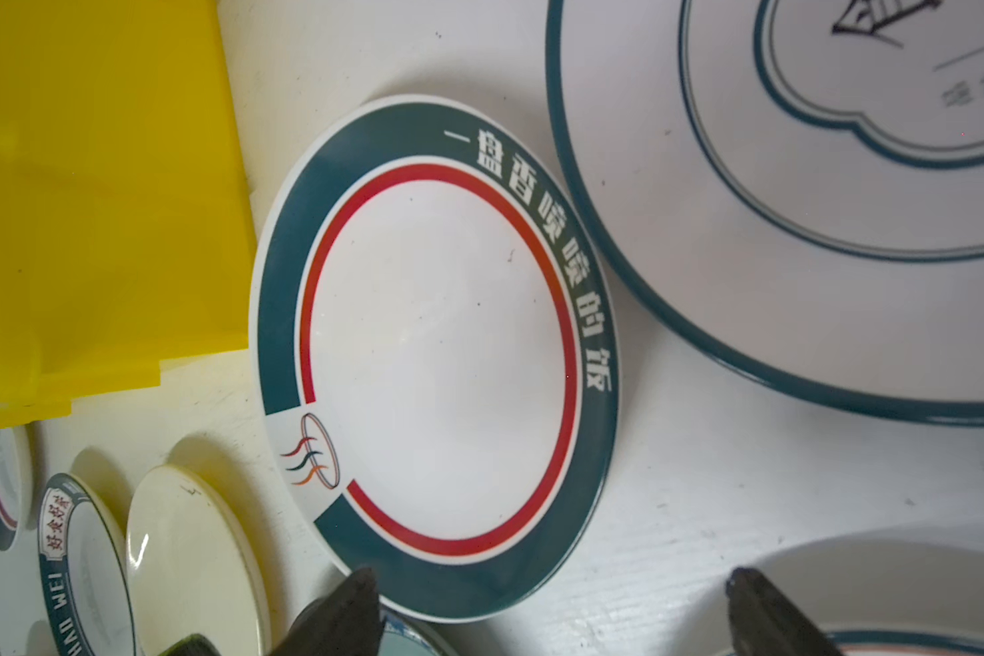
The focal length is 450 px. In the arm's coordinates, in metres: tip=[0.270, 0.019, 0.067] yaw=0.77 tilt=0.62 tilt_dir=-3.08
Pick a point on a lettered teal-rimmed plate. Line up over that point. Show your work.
Lettered teal-rimmed plate: pixel (432, 342)
Going straight down, the gripper lands at: (634, 482)
Gap right in the picture: about -0.083 m
Gap up in the picture: about 0.041 m
Picture right, in the arm's axes = (cos(yaw), sin(yaw)) = (cos(0.77), sin(0.77)) = (0.718, 0.696)
Picture up, in the arm's axes = (-sin(yaw), cos(yaw)) = (-0.696, 0.718)
Move = gap right * picture right + gap up * picture up = -0.083 * (0.718, 0.696) + 0.041 * (-0.696, 0.718) = (-0.088, -0.028) m
New position = tip + move = (0.270, 0.019) + (-0.088, -0.028) = (0.182, -0.009) m
Distance to move = sqrt((-0.088)^2 + (-0.028)^2) = 0.092 m
Already lined up (within 0.02 m)? 0.092 >= 0.02, so no
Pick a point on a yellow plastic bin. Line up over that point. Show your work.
Yellow plastic bin: pixel (77, 220)
Going straight down, the gripper lands at: (634, 482)
Gap right in the picture: about -0.195 m
Gap up in the picture: about 0.085 m
Picture right, in the arm's axes = (cos(yaw), sin(yaw)) = (cos(0.77), sin(0.77)) = (0.718, 0.696)
Picture up, in the arm's axes = (-sin(yaw), cos(yaw)) = (-0.696, 0.718)
Move = gap right * picture right + gap up * picture up = -0.195 * (0.718, 0.696) + 0.085 * (-0.696, 0.718) = (-0.199, -0.075) m
New position = tip + move = (0.270, 0.019) + (-0.199, -0.075) = (0.071, -0.056) m
Distance to move = sqrt((-0.199)^2 + (-0.075)^2) = 0.213 m
Already lined up (within 0.02 m)? 0.213 >= 0.02, so no
